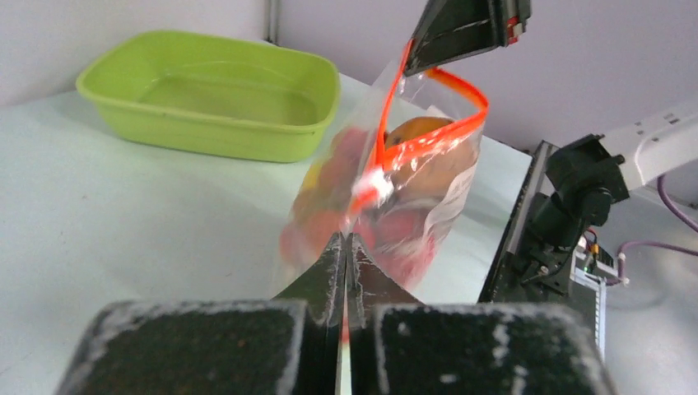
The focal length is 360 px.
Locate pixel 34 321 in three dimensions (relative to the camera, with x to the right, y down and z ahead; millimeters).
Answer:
(-281, 109, 311)

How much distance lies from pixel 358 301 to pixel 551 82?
750mm

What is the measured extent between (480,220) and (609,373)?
0.231 m

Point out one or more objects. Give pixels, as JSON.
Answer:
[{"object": "zipper", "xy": [429, 144]}]

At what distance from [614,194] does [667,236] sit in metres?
0.275

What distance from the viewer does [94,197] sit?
16.73 inches

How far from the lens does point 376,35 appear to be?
81.2 centimetres

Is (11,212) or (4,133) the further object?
(4,133)

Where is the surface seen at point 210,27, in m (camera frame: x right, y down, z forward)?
(-0.313, -0.378, 0.779)

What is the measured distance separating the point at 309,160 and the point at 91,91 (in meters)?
0.300

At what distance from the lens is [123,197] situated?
1.421ft

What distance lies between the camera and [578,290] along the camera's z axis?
448 mm

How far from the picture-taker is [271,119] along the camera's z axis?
61.8cm

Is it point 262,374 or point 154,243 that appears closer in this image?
point 262,374

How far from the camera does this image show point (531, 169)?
0.671 metres

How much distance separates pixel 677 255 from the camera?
543mm

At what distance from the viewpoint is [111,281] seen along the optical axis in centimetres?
35.1
